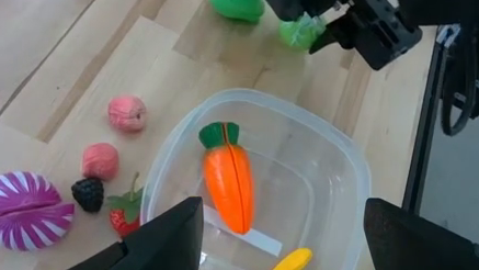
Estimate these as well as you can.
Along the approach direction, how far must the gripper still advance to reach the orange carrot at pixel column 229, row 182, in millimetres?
156
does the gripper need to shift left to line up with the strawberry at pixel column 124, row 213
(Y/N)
Y.
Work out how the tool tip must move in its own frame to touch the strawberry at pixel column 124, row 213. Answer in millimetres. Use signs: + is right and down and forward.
[-105, 77, 132]
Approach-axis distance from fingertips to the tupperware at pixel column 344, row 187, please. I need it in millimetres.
218
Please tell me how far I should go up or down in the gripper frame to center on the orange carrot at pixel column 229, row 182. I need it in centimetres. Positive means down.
6
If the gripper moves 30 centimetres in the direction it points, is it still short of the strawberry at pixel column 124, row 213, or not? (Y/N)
N.
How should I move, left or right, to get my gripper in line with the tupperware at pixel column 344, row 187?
right
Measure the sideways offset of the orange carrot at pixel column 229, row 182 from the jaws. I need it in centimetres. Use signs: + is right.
-3
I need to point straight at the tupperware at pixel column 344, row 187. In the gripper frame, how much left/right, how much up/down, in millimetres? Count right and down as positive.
[79, 97]
